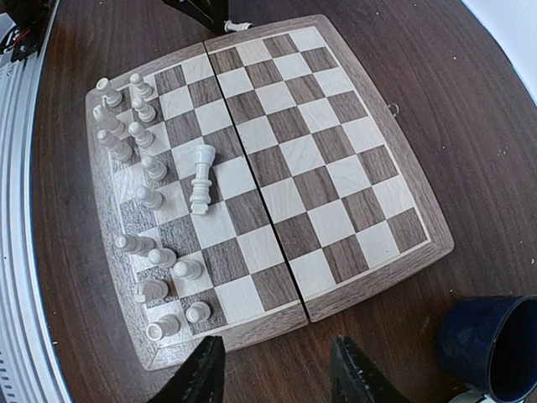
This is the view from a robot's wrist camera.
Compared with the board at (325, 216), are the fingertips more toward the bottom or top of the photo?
bottom

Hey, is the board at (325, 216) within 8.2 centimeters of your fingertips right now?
no

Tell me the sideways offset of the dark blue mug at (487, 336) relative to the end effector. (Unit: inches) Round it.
6 inches right

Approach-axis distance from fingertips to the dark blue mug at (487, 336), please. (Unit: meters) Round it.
0.03 meters

